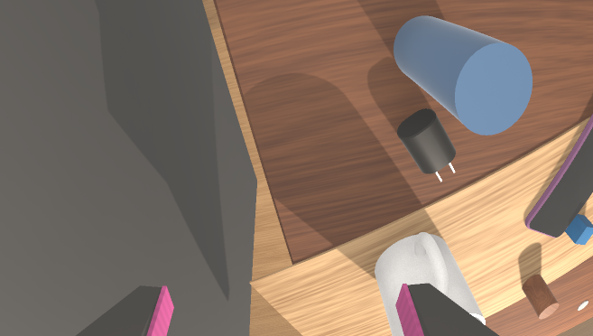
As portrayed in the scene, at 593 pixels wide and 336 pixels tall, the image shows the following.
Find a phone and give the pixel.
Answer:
(580, 171)

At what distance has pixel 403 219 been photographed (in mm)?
294

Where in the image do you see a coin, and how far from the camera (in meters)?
[582, 305], 0.443 meters

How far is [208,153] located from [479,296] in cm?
57.0

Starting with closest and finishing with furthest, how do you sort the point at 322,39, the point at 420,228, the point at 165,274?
1. the point at 322,39
2. the point at 420,228
3. the point at 165,274

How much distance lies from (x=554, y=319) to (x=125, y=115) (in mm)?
745

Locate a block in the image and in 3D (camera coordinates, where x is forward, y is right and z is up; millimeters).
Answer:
(580, 229), at (300, 326, -69)

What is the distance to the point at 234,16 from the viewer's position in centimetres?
20.3

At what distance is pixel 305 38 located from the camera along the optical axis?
21.3 cm

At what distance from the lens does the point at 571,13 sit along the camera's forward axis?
202 mm

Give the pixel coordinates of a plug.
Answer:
(427, 141)

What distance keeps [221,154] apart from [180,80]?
244 mm

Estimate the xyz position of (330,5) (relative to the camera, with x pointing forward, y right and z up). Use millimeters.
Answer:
(203, 22, 103)

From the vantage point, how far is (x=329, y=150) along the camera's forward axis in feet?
0.84

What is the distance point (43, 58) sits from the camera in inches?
9.50

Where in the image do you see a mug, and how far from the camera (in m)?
(419, 270), 0.270 m

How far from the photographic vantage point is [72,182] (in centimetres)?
26.5

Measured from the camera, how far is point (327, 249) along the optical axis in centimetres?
30.9

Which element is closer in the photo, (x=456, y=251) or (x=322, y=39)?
(x=322, y=39)

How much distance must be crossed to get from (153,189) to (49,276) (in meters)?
0.23

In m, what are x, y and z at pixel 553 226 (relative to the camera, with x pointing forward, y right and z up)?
(0.308, 0.286, -0.063)

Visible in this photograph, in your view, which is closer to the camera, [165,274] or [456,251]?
[456,251]

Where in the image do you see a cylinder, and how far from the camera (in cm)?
(466, 72), 13.8 cm
